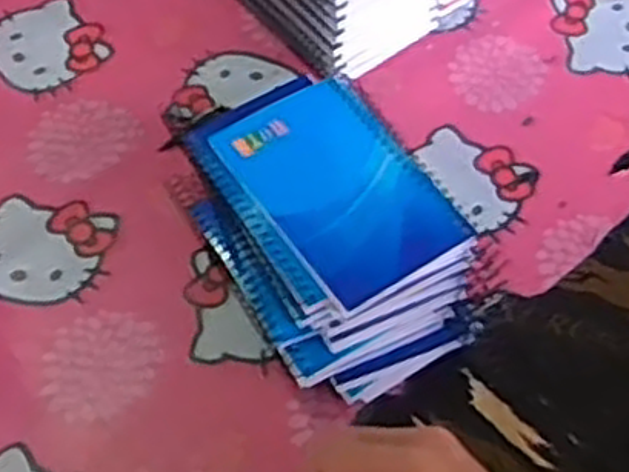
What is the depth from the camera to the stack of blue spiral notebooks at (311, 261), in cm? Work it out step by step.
Edges: (248, 101), (422, 369)
Real span across the line of sight ~ 17.5 cm
Span in the image = sqrt((422 - 248)**2 + (369 - 101)**2) = 320 px
Focal length ~ 1030 px
Distance from the camera = focal length * real span / span in the image = 1030 * 17.5 / 320 = 56.3 cm
